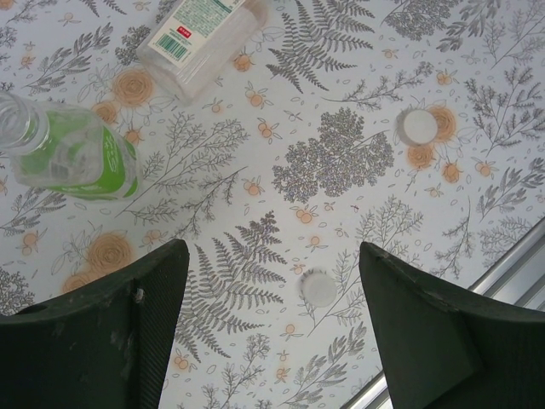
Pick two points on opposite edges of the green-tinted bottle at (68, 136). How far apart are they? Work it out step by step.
Physical span ~ 6.1 cm
Endpoints: (58, 191), (75, 106)
Span in the image = sqrt((75 - 58)**2 + (191 - 106)**2) = 87 px
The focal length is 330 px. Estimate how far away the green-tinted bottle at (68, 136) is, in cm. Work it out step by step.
Depth = focal length * physical span / span in the image = 330 * 6.1 / 87 = 23.1 cm
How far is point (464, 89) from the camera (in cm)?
36.6
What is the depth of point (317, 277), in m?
0.331
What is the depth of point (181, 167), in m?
0.336
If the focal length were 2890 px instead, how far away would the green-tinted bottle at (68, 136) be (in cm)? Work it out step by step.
Depth = focal length * physical span / span in the image = 2890 * 6.1 / 87 = 202.6 cm
